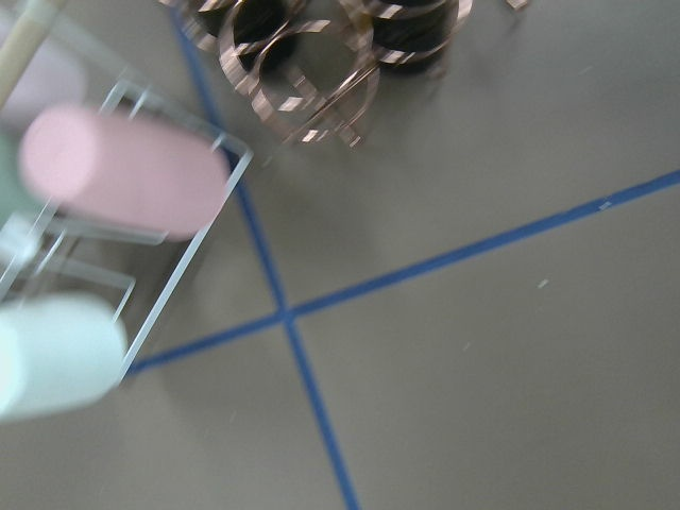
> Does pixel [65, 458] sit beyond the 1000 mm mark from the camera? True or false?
false
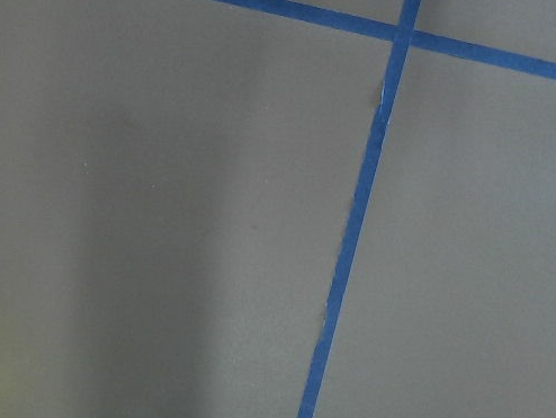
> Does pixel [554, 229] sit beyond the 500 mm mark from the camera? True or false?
false
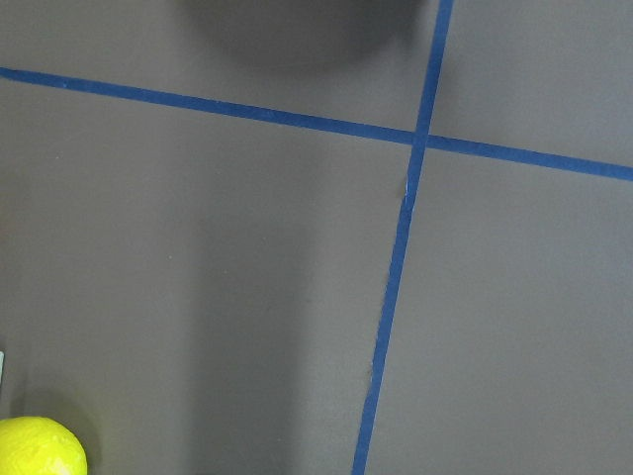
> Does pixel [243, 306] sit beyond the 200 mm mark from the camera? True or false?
true
